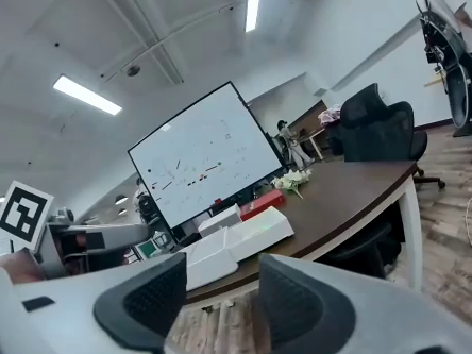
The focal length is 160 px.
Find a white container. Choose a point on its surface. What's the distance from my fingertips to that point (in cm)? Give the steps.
Where the fingertips would meet: pixel (210, 252), depth ≈ 10.7 cm
White container: pixel (251, 240), depth ≈ 45.5 cm
Forward = object depth − fingertip depth = 45.5 − 10.7 = 34.8 cm
Right of the fingertips ≈ 9.9 cm
Down from the fingertips ≈ 13.8 cm
Straight-line distance = √(forward² + right² + down²) = √(34.8² + 9.9² + 13.8²) = 38.7 cm
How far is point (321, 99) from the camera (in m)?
3.332
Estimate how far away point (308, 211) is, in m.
0.533
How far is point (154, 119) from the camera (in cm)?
343.5
